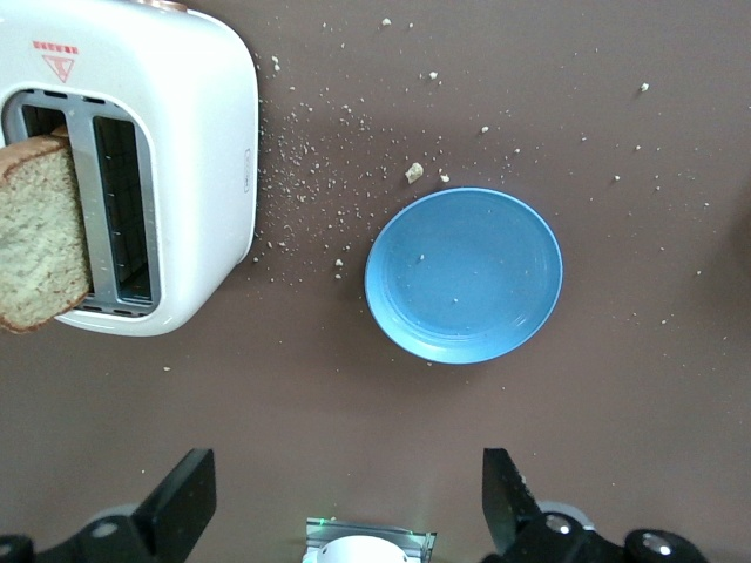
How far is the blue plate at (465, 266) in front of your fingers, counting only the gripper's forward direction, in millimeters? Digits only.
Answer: 314
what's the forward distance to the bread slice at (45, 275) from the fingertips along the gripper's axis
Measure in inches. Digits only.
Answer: 4.9
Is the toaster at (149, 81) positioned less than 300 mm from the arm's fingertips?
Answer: Yes.
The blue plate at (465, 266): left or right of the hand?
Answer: right
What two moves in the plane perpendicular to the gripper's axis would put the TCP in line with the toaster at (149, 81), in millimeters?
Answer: left: 121 / up: 171
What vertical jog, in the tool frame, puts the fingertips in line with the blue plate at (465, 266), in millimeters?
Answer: up: 56
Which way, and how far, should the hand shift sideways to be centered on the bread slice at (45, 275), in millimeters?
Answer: left: 201
